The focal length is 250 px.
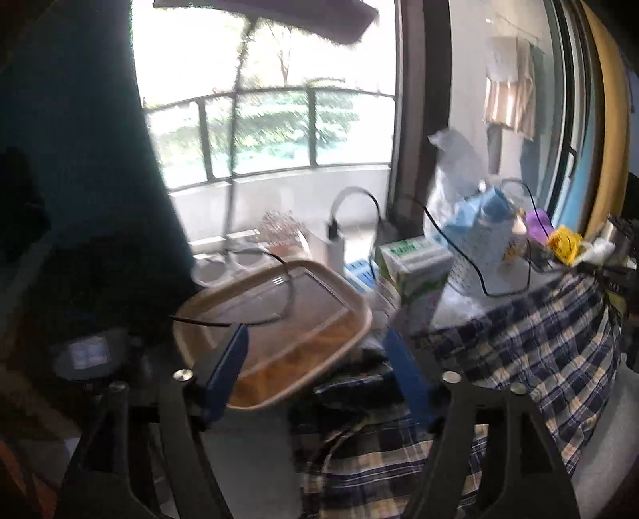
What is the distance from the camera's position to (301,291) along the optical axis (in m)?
0.23

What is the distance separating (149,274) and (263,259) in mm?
123

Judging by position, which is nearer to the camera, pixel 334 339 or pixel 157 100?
pixel 334 339

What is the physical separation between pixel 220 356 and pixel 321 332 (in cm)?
12.3

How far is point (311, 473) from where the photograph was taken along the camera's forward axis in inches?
5.67

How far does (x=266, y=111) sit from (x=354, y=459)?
5.912 feet

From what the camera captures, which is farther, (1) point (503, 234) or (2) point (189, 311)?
(1) point (503, 234)

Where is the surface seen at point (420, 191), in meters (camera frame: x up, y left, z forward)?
(0.118, -0.165, 0.359)

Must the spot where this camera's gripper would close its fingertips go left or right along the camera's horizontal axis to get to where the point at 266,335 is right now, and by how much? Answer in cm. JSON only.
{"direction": "left", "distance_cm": 4.0}

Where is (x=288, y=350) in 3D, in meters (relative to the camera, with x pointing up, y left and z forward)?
(-0.067, 0.022, 0.184)

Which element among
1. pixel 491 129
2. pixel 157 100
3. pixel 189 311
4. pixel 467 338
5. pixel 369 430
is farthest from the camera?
pixel 491 129

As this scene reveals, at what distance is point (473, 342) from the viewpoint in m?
0.22

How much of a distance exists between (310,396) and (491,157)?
2086 mm

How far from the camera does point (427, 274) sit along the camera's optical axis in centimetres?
21.1

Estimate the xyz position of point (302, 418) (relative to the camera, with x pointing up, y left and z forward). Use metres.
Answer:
(-0.135, 0.013, 0.185)

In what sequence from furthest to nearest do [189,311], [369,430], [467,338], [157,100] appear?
[157,100] → [467,338] → [189,311] → [369,430]

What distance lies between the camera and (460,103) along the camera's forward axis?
4.899 ft

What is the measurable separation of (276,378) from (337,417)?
6.9 centimetres

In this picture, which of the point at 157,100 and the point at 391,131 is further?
the point at 157,100

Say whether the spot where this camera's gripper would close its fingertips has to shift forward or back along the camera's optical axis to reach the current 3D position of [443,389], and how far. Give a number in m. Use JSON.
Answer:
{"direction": "back", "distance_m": 0.060}

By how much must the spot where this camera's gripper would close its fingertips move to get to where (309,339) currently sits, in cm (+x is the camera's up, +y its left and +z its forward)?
(-2.7, 0.6, 6.4)

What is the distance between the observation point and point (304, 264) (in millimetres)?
265

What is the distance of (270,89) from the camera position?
1.34 m

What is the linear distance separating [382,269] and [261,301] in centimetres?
11.5

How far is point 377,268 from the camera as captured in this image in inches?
9.26

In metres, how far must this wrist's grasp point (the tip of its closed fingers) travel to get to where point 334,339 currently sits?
0.08

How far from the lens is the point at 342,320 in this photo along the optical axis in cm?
21.7
